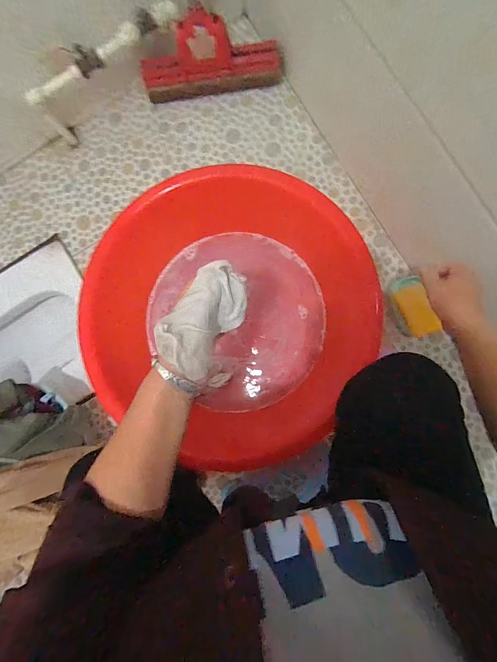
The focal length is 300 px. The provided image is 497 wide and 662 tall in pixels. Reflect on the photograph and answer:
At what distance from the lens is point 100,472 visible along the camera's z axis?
27.0 cm

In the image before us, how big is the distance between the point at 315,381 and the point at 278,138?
1.910 ft

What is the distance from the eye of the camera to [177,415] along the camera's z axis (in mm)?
302

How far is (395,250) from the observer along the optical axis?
0.677 m

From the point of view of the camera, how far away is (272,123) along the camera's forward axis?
725 mm

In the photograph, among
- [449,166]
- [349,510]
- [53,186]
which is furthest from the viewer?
[53,186]

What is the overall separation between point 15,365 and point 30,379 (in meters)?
0.056

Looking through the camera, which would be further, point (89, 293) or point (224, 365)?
point (224, 365)

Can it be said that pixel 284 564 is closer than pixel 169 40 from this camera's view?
Yes

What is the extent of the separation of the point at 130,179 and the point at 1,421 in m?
0.606

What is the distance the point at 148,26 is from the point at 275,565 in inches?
36.01

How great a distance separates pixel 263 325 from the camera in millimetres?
707

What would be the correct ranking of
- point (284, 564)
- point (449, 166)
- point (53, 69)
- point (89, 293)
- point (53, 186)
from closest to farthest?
1. point (284, 564)
2. point (449, 166)
3. point (89, 293)
4. point (53, 69)
5. point (53, 186)

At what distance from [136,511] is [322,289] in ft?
1.812

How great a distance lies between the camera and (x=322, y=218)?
56.0 cm

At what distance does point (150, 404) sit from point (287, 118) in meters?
0.739

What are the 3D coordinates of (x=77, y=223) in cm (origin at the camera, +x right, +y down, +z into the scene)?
(-43.1, -27.3, 76.4)

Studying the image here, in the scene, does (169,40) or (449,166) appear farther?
(169,40)

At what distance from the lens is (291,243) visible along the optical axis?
2.251 ft

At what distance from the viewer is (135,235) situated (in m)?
0.606

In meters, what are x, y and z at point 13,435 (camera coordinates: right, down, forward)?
(-0.423, 0.188, 0.545)

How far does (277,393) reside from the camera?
687 mm

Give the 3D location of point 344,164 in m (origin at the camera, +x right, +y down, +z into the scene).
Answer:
(0.223, -0.387, 0.701)
